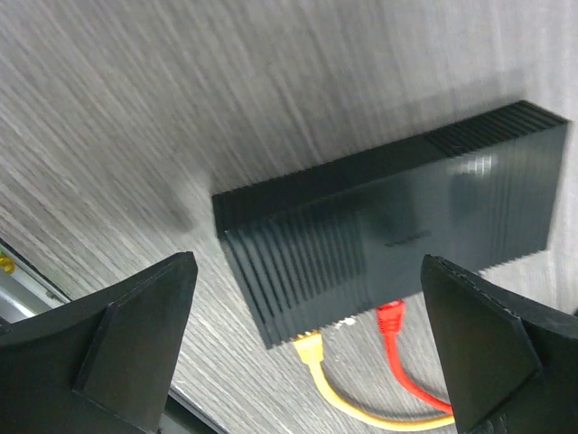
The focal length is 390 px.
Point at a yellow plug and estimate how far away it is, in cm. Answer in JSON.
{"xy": [307, 344], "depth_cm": 18.7}
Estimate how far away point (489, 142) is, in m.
0.15
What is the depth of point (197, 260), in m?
0.17
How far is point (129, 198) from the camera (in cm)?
14.7
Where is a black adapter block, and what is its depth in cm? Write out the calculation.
Location: (329, 231)
Edge pixels: (234, 274), (562, 156)
Apparent span = √((562 − 234)² + (274 − 156)²) = 349 px
Physical span ≈ 13.6 cm
Distance = focal length × physical span ÷ apparent span = 390 × 13.6 ÷ 349 = 15.2 cm
